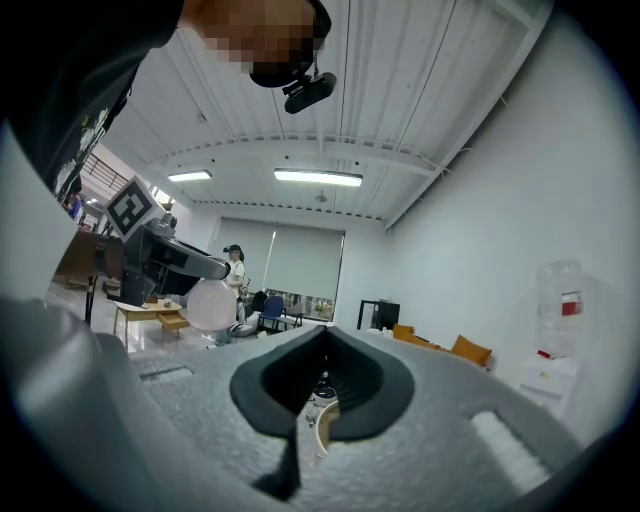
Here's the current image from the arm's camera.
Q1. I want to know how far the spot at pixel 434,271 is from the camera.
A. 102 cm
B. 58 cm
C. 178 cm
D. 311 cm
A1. C.

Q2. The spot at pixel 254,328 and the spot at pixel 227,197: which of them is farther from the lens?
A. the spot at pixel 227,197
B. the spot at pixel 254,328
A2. A.

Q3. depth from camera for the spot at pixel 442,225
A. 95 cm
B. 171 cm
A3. B.

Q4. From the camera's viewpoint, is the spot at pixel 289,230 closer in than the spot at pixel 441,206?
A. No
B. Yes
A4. A.

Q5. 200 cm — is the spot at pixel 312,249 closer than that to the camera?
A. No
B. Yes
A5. A.

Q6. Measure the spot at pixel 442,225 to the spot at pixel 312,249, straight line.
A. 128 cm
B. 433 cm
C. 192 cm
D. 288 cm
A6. D.

